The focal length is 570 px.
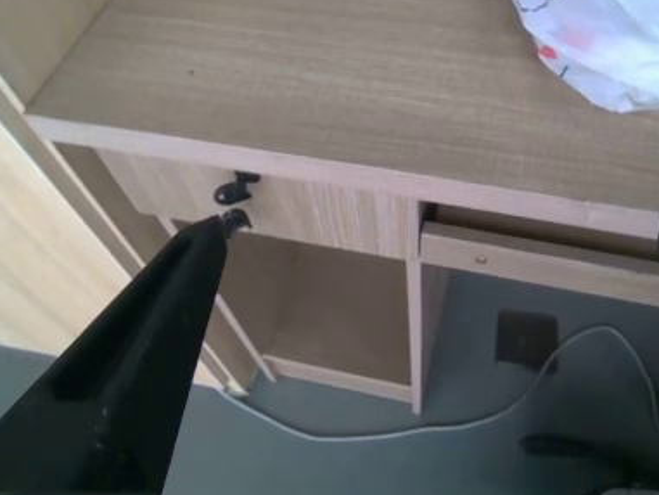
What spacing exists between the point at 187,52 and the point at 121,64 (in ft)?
0.176

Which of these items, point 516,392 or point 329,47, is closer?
point 329,47

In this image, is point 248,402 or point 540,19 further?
point 248,402

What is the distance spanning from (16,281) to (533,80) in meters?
0.655

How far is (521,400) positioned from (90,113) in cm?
80.4

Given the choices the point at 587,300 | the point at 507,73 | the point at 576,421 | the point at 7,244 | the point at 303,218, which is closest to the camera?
the point at 507,73

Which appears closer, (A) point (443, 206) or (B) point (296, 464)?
(A) point (443, 206)

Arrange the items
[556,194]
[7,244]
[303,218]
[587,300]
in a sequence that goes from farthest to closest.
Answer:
[587,300]
[7,244]
[303,218]
[556,194]

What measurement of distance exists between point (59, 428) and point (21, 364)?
47.31 inches

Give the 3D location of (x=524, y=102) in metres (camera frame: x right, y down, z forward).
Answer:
(0.145, -0.107, 0.409)

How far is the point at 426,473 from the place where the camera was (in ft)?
2.974

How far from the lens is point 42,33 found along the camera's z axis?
1.536ft

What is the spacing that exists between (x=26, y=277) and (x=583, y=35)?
2.195ft

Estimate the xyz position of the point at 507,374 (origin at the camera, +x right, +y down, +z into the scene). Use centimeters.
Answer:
(31.6, 22.7, 97.6)

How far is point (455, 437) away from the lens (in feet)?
3.053

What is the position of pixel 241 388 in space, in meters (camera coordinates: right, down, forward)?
(-0.151, 0.244, 0.991)

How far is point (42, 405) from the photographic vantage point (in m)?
0.083

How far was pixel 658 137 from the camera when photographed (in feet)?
1.232

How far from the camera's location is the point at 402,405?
0.972 metres

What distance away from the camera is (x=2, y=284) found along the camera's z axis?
0.761 metres

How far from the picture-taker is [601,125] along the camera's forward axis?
389 millimetres

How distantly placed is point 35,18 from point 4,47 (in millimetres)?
38

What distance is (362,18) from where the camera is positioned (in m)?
0.484
